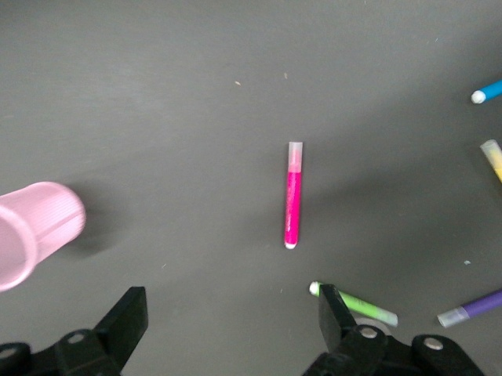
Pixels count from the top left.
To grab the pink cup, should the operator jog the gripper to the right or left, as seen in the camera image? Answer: left
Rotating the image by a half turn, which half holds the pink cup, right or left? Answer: right
